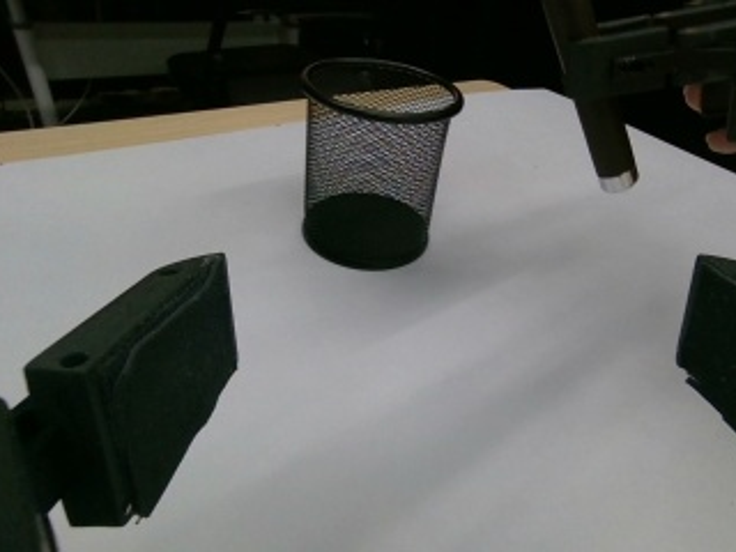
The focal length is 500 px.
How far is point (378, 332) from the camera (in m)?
0.26
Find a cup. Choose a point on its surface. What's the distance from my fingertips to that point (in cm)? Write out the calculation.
Where the fingertips would meet: at (469, 284), depth ~ 11.2 cm
Cup: at (362, 194), depth ~ 27.2 cm
Forward = object depth - fingertip depth = 27.2 - 11.2 = 16.0 cm
Right of the fingertips ~ -4.4 cm
Down from the fingertips ~ -4.7 cm
Distance = sqrt(forward**2 + right**2 + down**2) = sqrt(16.0**2 + (-4.4)**2 + (-4.7)**2) = 17.2 cm
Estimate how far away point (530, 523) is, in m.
0.20
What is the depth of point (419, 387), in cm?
23.9
